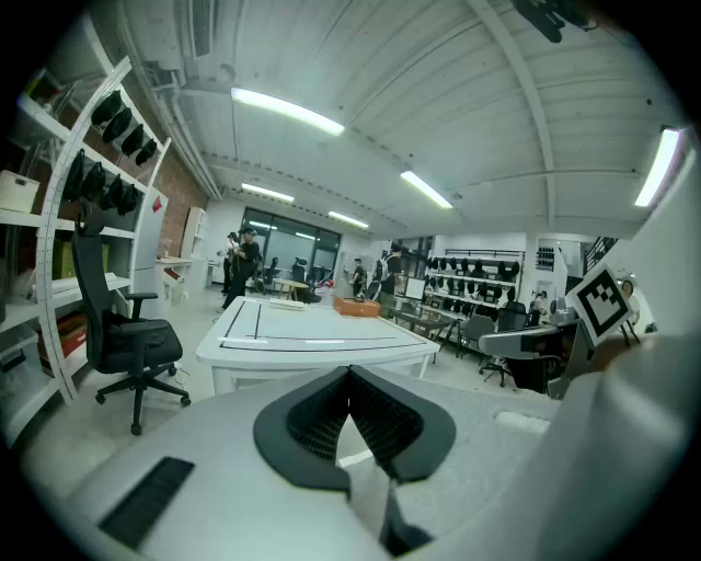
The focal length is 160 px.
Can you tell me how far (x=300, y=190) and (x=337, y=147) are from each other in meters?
1.574

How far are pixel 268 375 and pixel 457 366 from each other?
2738 millimetres

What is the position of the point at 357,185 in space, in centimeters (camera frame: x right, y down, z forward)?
(16.5, -205.2, 323.8)

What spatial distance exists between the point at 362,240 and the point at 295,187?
8.416 ft

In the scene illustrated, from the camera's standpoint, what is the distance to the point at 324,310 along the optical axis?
900mm

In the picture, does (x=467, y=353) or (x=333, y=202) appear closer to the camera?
(x=467, y=353)

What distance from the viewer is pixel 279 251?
15.265 ft

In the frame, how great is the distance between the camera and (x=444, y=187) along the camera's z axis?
252.2 centimetres

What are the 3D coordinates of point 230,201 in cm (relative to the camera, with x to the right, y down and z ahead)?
(-348.8, -236.8, 395.0)

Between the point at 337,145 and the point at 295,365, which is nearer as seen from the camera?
the point at 295,365

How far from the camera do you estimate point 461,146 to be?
1500 millimetres

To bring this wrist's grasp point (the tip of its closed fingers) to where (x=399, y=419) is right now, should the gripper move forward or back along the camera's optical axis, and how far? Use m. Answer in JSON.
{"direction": "back", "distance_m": 0.050}

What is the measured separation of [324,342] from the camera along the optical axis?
19.66 inches

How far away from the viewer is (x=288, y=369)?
346 mm

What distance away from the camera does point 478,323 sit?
7.369ft

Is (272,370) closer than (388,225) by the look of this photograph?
Yes

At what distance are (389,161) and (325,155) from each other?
108.0 cm

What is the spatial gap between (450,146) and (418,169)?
0.704 metres

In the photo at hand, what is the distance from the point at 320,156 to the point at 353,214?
81.79 inches

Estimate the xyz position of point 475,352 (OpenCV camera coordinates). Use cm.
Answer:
(254.4, 142.6, 272.3)

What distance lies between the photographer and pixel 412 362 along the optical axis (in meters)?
0.560

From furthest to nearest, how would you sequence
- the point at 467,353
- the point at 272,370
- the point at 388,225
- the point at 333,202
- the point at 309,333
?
the point at 388,225
the point at 333,202
the point at 467,353
the point at 309,333
the point at 272,370

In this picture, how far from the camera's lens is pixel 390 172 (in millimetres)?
2538

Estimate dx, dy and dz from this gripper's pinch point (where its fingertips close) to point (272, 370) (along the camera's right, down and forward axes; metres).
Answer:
(-0.185, 0.150, 0.222)

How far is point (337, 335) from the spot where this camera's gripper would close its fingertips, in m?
0.489

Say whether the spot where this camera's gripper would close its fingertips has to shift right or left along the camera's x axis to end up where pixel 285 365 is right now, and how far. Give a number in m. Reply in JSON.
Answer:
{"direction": "left", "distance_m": 0.154}

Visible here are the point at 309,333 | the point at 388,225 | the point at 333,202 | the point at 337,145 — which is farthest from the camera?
the point at 388,225
